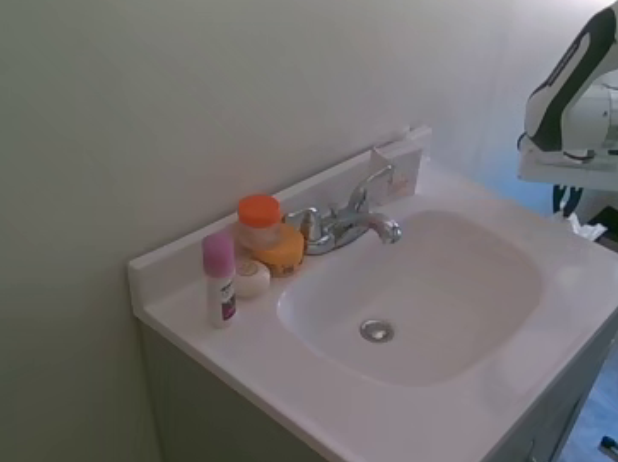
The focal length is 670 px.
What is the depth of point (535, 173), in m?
1.191
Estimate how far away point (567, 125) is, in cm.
96.7
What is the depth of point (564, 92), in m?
0.923
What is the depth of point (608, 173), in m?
1.171
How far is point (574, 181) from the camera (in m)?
1.192
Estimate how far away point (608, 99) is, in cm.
98.1
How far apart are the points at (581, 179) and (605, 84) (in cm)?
21.2
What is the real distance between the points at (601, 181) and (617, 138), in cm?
18.7
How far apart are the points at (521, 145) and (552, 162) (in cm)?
6.1
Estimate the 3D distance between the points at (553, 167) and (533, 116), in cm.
20.0
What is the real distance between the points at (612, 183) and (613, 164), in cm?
3.6
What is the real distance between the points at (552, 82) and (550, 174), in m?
0.257
